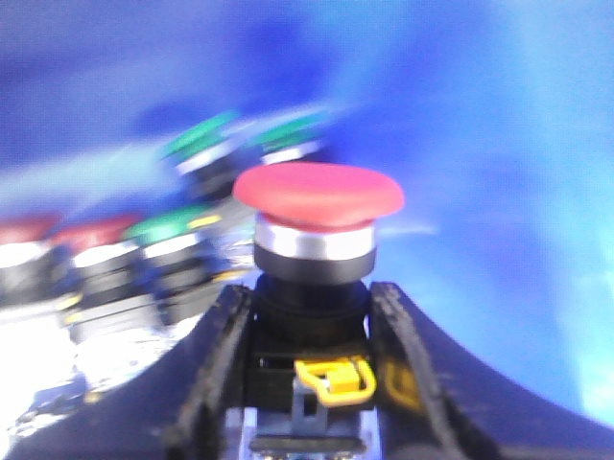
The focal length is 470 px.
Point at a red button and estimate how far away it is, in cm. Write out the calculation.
Location: (303, 194)
Edges: (234, 189), (402, 202)
Apparent size = sqrt((402 - 234)^2 + (202 - 189)^2) = 169 px
Actual size: about 3.5 cm
Distance = focal length * actual size / apparent size = 470 * 3.5 / 169 = 9.7 cm
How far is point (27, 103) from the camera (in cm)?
22.8
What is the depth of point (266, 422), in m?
0.098
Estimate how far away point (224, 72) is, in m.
0.248
